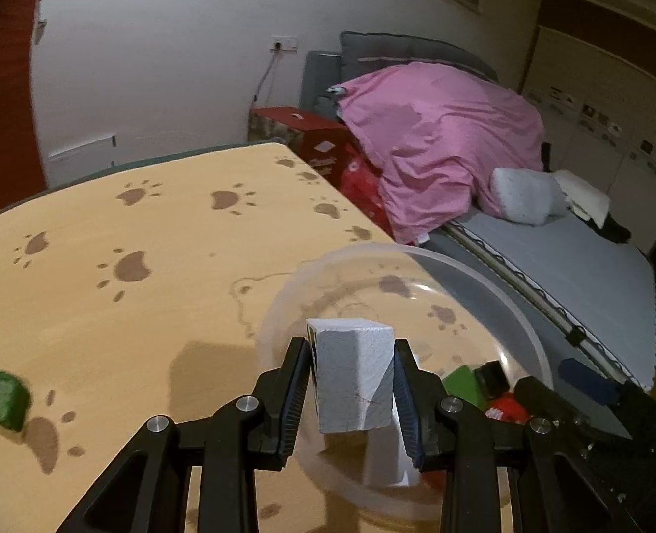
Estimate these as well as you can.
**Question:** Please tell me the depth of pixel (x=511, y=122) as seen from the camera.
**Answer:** It's roughly 1.323 meters from the lens.

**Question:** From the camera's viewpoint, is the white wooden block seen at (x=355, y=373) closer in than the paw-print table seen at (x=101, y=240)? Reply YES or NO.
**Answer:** YES

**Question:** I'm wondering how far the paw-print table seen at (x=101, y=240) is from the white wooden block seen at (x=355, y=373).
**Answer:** I get 0.306 meters.

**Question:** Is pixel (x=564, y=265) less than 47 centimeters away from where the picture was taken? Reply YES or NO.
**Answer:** NO

